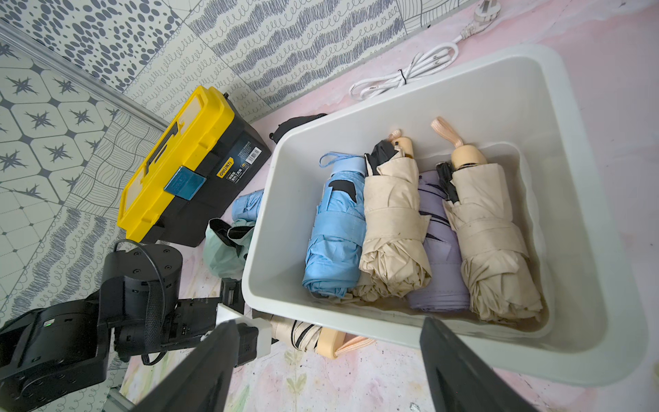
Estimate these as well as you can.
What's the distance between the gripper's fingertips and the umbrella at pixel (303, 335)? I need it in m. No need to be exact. 0.25m
